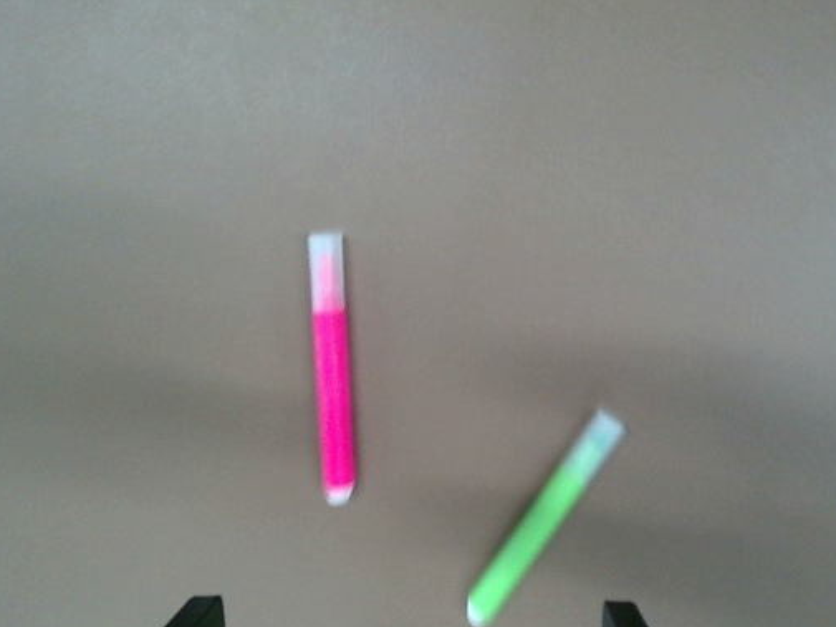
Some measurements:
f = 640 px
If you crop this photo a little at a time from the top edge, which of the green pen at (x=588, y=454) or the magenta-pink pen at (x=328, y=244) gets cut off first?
The magenta-pink pen
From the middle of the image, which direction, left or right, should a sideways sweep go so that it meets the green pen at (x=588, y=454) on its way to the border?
Right
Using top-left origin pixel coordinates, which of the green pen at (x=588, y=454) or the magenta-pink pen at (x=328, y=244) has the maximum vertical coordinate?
The green pen
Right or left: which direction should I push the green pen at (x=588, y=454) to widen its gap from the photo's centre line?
Right
